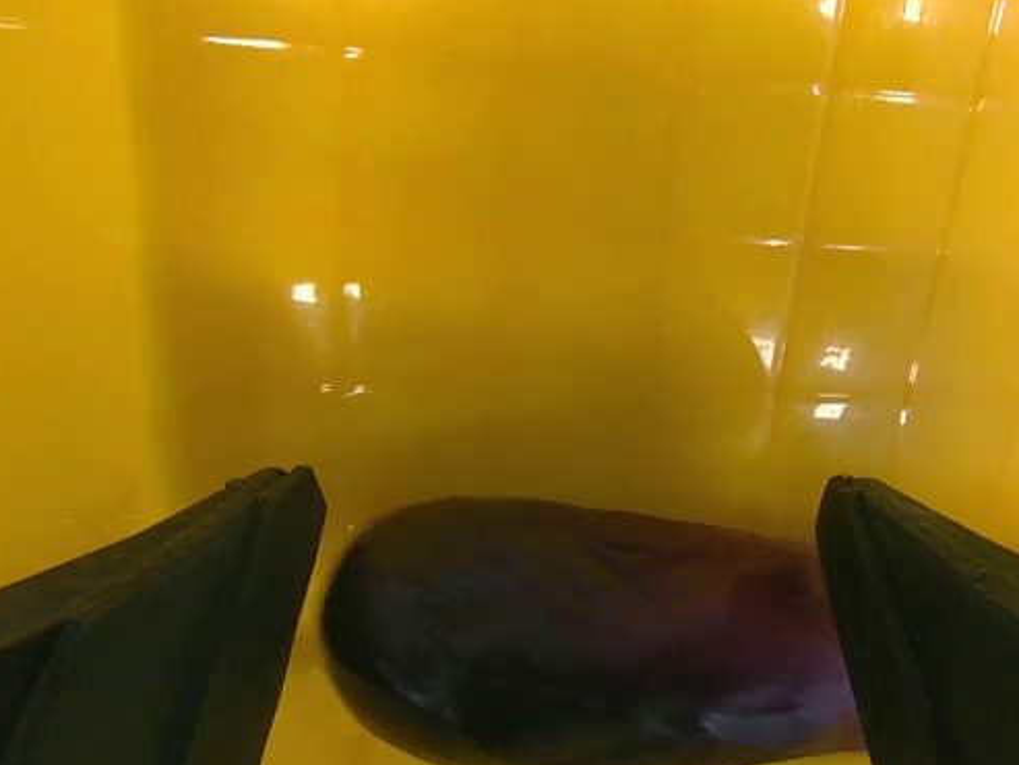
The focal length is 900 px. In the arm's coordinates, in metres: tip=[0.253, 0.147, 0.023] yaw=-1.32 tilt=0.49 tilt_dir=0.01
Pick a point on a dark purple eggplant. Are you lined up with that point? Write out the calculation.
Dark purple eggplant: pixel (567, 644)
Where the gripper would land: (553, 439)
Offset right in the image: about -0.002 m
Offset up in the image: about -0.019 m
Image right, in the arm's axes = (cos(yaw), sin(yaw)) = (cos(-1.32), sin(-1.32)) = (0.248, -0.969)
Image up, in the arm's axes = (-sin(yaw), cos(yaw)) = (0.969, 0.248)
Move = offset right * image right + offset up * image up = -0.002 * (0.248, -0.969) + (-0.019) * (0.969, 0.248) = (-0.019, -0.003) m
New position = tip + move = (0.253, 0.147) + (-0.019, -0.003) = (0.234, 0.144) m
Length of the move = sqrt((-0.019)^2 + (-0.003)^2) = 0.019 m
Lined up (within 0.02 m)? 0.019 < 0.02, so yes
